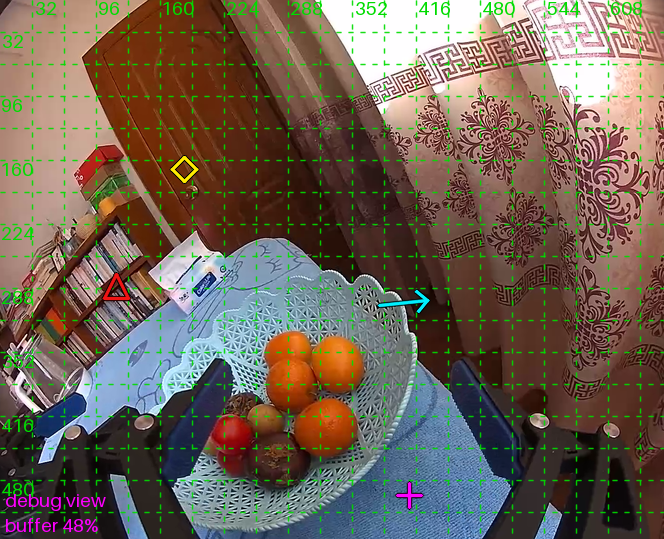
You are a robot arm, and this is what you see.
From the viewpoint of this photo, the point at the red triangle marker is 46.1 inches away.
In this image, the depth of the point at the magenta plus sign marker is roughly 4.4 inches.
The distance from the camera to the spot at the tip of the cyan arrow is 45.0 inches.
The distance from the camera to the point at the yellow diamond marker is 48.6 inches.
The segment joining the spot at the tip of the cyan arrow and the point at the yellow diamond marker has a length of 50.8 inches.
